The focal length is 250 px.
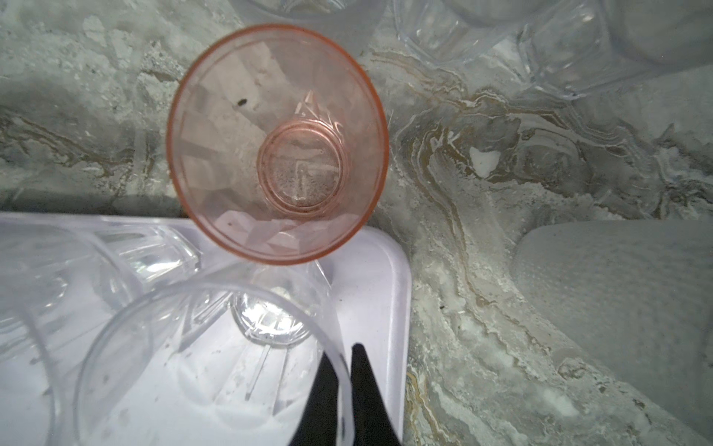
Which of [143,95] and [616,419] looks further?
[616,419]

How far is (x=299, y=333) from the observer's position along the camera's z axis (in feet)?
0.520

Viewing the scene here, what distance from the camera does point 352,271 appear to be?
165 millimetres

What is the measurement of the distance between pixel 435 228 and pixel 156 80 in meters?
0.194

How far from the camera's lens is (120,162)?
153 millimetres

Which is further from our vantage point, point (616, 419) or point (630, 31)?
point (616, 419)

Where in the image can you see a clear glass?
[173,348]

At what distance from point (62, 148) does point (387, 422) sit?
0.220 meters

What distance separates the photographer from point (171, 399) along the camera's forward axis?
0.161m

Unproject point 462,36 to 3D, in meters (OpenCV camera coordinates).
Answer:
(0.074, -0.109, 0.160)

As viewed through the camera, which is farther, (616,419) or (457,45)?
(616,419)

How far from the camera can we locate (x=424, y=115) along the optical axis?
16.2 cm

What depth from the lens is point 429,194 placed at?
0.549 feet

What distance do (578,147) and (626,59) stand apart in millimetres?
62

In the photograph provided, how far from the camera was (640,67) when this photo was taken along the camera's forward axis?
16.9 centimetres

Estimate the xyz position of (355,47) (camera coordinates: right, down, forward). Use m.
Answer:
(0.006, -0.100, 0.156)

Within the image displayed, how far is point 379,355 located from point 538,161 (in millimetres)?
165

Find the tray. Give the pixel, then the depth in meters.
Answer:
(388, 277), 0.166 meters

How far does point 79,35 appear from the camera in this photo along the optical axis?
5.74 inches
